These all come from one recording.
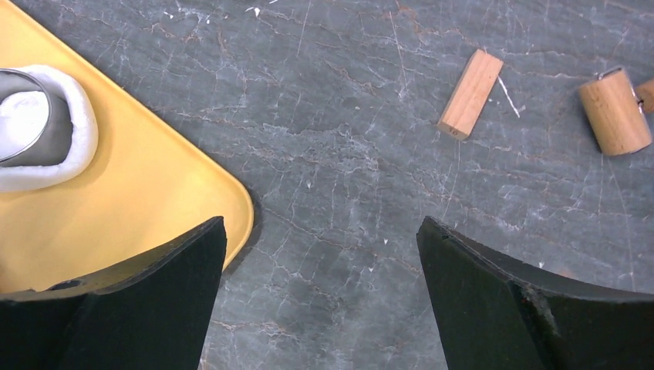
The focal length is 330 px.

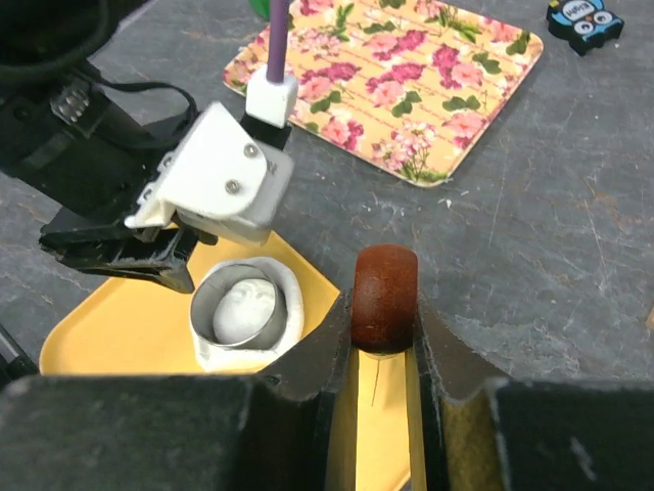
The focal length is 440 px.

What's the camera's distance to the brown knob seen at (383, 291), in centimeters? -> 11
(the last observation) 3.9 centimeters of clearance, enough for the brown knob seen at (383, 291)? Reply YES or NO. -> YES
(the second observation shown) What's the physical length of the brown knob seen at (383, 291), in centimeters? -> 3
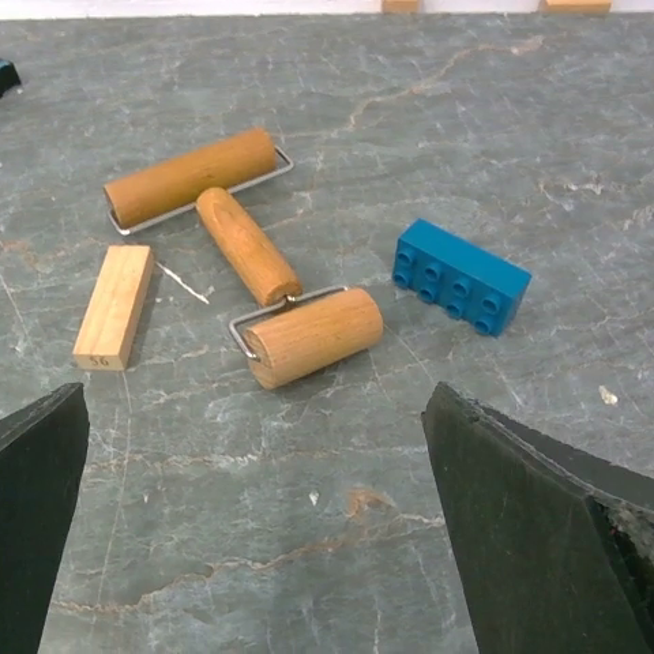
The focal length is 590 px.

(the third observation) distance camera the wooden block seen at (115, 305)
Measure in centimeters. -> 31
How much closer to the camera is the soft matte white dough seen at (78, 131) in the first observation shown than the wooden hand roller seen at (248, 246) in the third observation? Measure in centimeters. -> 7
